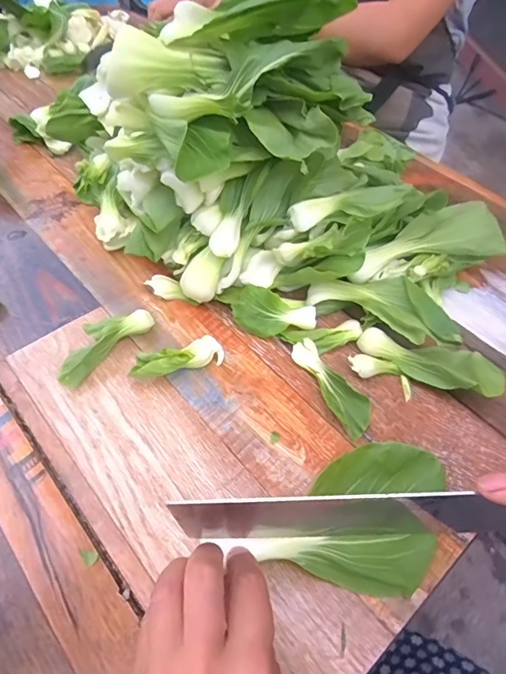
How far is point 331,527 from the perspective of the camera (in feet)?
1.035

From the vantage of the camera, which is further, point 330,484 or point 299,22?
point 299,22

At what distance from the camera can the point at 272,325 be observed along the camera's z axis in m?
0.419

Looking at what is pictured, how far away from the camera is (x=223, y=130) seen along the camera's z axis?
391mm

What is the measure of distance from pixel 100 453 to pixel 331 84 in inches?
14.05

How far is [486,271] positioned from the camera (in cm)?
49.9

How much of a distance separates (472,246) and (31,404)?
0.438 metres

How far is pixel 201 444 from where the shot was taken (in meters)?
0.355

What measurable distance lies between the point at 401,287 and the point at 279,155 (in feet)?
0.533

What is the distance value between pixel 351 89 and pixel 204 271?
197 millimetres

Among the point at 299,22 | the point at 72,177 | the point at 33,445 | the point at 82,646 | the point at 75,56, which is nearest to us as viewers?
the point at 82,646

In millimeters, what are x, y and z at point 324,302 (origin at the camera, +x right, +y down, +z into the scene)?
(67, -32, 426)

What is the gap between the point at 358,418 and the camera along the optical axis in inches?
14.44

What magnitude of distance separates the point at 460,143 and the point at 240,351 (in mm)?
2634

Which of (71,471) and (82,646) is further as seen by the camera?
(71,471)

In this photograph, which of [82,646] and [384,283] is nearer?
[82,646]

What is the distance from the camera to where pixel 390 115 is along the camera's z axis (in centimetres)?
90.1

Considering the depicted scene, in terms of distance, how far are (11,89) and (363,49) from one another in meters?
0.574

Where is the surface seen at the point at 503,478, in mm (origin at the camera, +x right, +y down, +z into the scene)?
(112, 64, 203)

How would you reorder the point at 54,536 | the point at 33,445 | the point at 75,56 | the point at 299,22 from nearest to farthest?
the point at 54,536 < the point at 33,445 < the point at 299,22 < the point at 75,56

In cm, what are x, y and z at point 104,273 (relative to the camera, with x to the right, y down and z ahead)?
(-15.5, -6.6, 46.9)

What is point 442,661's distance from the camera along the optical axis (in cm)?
42.1

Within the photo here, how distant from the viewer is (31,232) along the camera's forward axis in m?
0.505
